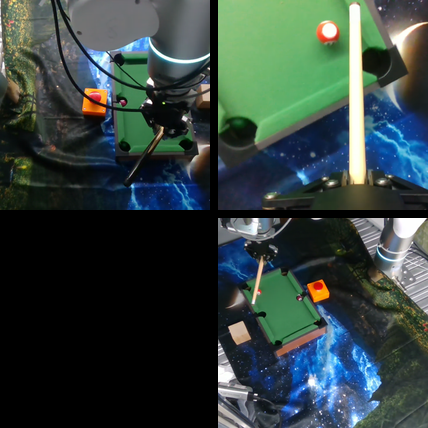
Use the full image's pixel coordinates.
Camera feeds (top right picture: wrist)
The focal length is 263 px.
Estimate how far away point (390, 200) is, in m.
0.109
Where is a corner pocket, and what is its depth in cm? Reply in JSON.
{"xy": [374, 60], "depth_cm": 32.7}
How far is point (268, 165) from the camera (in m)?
0.364
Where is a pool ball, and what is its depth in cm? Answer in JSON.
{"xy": [329, 32], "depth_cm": 27.3}
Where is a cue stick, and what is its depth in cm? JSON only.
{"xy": [357, 93], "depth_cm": 18.7}
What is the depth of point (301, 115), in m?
0.296
